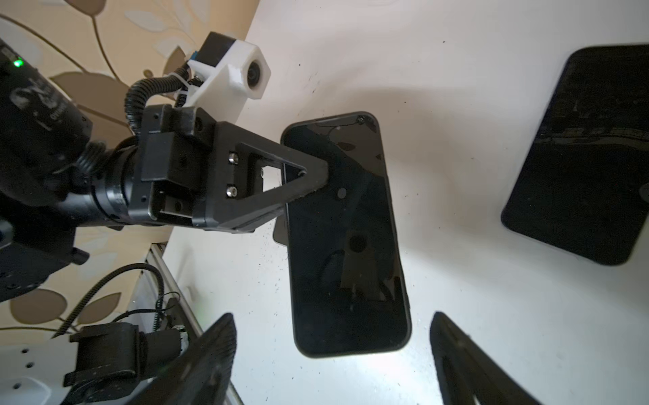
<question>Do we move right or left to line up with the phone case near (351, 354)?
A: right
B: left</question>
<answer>A: right</answer>
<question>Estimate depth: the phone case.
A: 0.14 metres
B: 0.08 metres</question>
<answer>A: 0.14 metres</answer>
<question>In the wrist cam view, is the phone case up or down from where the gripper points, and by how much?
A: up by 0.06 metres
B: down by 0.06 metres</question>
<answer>B: down by 0.06 metres</answer>
